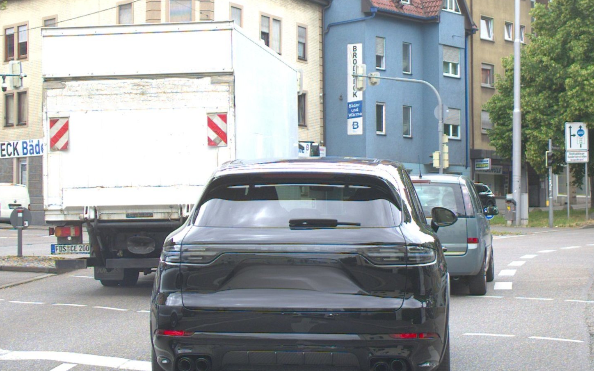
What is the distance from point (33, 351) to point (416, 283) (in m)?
4.85

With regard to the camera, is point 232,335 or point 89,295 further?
point 89,295

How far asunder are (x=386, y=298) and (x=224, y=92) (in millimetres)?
9439

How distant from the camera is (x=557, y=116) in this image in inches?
2233

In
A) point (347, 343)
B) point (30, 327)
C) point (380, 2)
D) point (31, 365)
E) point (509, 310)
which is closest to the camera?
point (347, 343)

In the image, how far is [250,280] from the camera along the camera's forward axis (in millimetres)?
8125

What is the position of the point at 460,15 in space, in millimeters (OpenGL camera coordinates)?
(8619, 8887, -74055)

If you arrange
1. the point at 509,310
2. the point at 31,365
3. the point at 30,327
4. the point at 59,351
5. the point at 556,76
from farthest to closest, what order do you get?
the point at 556,76, the point at 509,310, the point at 30,327, the point at 59,351, the point at 31,365

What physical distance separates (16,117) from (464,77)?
23420mm

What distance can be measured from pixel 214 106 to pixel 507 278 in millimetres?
6522

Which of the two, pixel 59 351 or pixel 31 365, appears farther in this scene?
pixel 59 351

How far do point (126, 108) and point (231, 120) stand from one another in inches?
53.9

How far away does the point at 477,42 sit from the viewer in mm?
75246

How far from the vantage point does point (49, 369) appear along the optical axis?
35.7 ft

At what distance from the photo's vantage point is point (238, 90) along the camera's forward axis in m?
17.6

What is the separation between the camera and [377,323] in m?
8.30

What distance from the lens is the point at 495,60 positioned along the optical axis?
7887cm

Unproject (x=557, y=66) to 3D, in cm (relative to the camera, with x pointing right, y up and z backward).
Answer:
(1074, 486, -5806)

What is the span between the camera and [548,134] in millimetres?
56471

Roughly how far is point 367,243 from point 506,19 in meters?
73.2

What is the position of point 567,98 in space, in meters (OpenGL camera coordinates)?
(11.02, 3.53, -57.41)

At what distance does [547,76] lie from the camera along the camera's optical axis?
57.8 metres

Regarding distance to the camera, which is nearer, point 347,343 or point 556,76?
point 347,343
